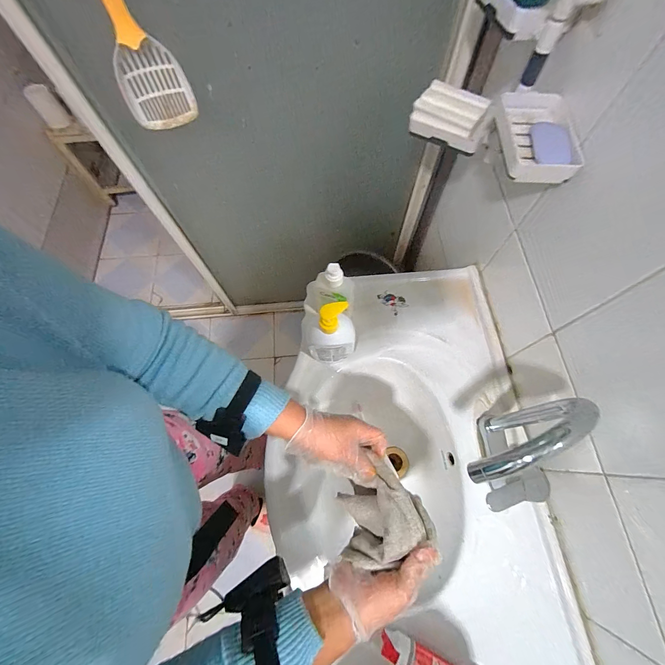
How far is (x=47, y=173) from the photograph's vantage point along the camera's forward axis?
116.0 centimetres

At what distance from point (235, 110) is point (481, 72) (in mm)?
503

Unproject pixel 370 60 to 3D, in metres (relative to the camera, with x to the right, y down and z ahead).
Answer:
(0.077, -0.548, 0.630)

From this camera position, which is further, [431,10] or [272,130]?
[272,130]

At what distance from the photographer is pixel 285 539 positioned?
1.698 feet

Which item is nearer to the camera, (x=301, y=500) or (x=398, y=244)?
(x=301, y=500)

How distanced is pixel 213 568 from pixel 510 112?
89.8 cm

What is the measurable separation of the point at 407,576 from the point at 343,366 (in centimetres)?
36.4

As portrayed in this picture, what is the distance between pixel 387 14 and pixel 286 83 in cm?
21.7

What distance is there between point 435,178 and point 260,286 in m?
0.83

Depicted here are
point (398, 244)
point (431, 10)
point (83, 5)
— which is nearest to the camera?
point (83, 5)

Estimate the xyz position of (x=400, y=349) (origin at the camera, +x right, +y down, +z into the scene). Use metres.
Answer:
(0.140, 0.036, 0.648)

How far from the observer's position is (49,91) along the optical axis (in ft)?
4.45

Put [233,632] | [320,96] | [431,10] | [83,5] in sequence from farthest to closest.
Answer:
[320,96] > [431,10] > [83,5] > [233,632]

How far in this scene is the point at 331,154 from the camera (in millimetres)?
820

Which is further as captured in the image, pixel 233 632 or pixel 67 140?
pixel 67 140

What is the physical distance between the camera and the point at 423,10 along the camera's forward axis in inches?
21.85

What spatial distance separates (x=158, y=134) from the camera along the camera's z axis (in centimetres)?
71.2

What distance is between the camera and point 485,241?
36.00 inches

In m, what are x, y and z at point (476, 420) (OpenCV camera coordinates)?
(0.272, 0.166, 0.592)

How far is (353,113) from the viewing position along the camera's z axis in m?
0.73

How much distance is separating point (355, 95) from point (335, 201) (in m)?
0.32

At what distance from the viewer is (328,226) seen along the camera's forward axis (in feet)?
3.58
